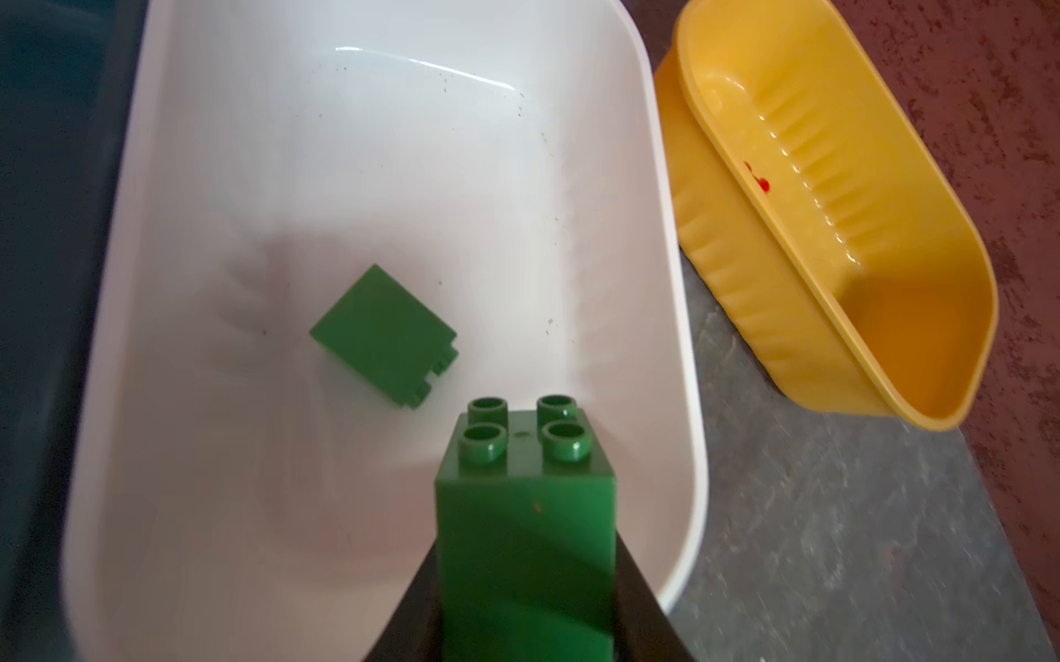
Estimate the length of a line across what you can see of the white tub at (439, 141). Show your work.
Real size ≈ 16.2 cm
Opposite edges: (95, 331), (688, 331)
Size in the image = 688 - 95 = 593 px
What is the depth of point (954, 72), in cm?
30.9
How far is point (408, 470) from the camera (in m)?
0.153
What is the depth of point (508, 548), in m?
0.067
